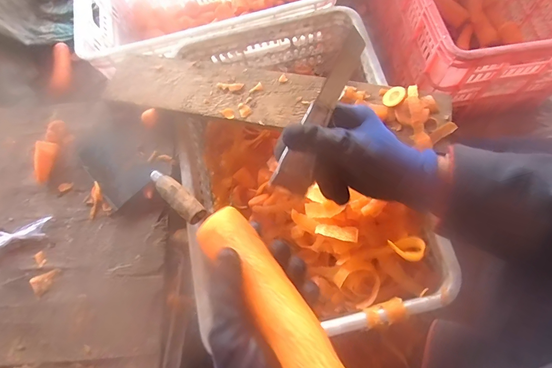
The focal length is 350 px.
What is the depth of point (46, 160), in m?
0.539
